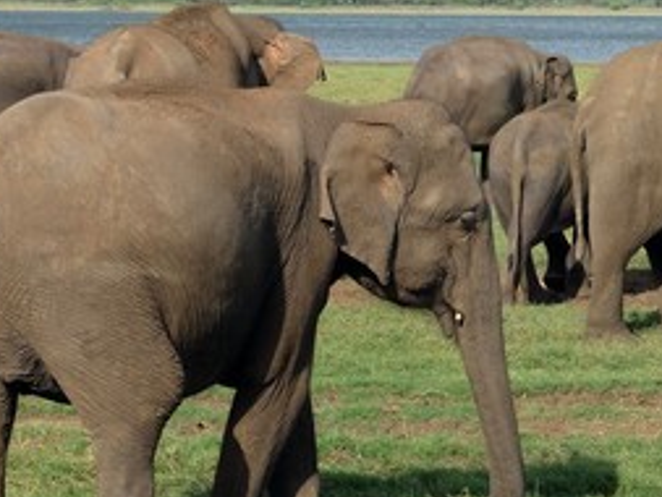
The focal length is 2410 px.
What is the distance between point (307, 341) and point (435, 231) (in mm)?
705

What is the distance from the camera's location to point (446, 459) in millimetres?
12350

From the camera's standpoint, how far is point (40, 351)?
907cm

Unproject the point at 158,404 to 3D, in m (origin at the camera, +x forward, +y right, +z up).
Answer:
(9.15, -0.65, -0.58)

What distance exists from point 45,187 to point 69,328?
0.53 meters

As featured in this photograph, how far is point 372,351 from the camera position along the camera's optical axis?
630 inches

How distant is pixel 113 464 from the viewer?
30.1 feet

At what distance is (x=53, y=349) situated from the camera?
9025mm

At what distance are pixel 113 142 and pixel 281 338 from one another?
1114 millimetres

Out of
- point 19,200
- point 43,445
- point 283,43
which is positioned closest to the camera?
point 19,200

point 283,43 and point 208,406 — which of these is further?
point 283,43

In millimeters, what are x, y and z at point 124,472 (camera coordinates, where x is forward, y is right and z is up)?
(9170, -775, -840)

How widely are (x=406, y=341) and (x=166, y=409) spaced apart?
289 inches

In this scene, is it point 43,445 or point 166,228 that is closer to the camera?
point 166,228

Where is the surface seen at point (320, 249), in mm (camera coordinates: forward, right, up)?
(9685, -42, -5)

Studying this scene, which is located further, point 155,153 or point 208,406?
point 208,406

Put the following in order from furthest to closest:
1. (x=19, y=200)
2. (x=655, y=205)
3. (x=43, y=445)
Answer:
(x=655, y=205), (x=43, y=445), (x=19, y=200)

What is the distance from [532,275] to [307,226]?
31.6ft

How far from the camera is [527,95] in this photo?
90.4 ft

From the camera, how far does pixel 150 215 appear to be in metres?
9.04

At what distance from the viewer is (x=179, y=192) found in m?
9.11

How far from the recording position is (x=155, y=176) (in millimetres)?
9077

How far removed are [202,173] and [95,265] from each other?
566 mm
